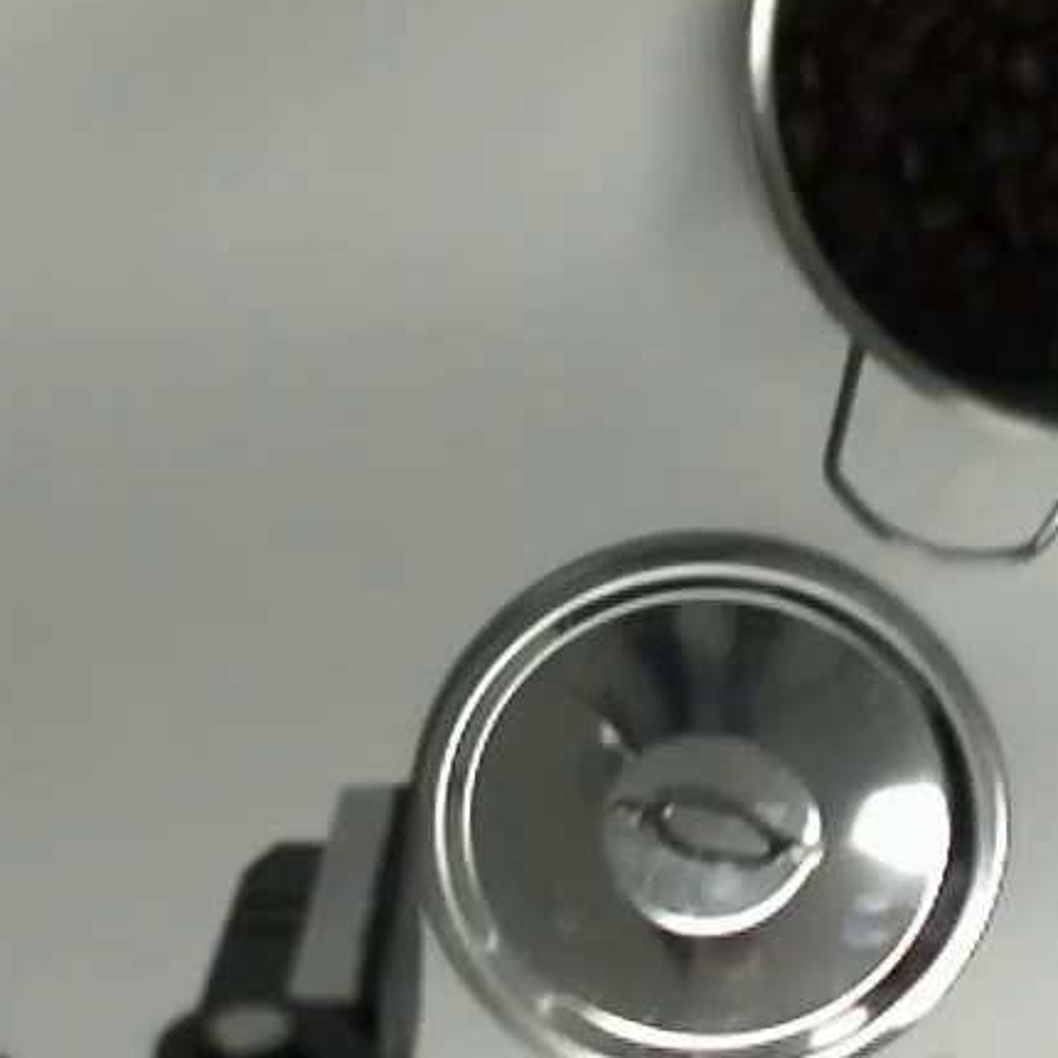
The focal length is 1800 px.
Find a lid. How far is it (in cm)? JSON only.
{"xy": [712, 751], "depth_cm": 30.9}
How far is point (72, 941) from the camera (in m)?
0.323
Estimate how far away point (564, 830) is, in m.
0.312
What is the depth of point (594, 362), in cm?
29.8
